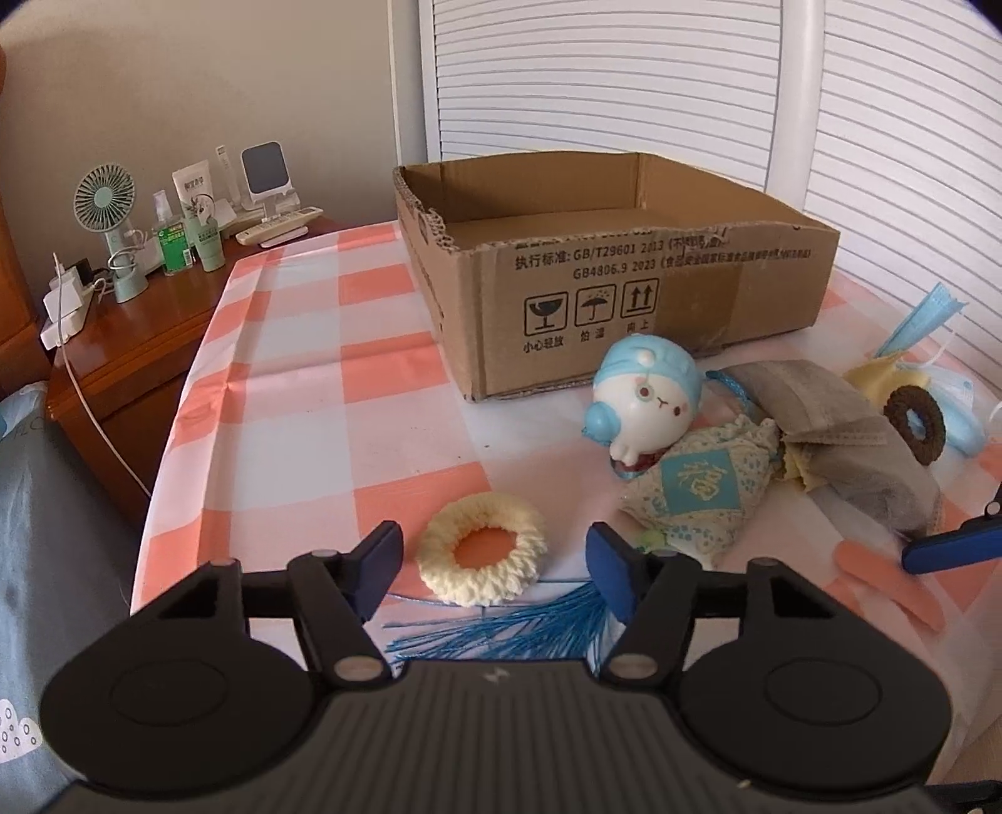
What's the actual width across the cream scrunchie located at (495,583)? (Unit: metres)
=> Approximately 0.045 metres
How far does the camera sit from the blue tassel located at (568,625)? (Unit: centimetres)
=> Approximately 14.0 centimetres
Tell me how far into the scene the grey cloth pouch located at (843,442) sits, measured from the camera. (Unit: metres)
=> Approximately 0.163 metres
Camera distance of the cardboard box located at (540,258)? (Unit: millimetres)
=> Approximately 178 millimetres
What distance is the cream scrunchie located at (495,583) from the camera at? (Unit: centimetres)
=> Approximately 14.6 centimetres
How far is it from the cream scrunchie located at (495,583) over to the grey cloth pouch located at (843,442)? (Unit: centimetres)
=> Approximately 16.0 centimetres
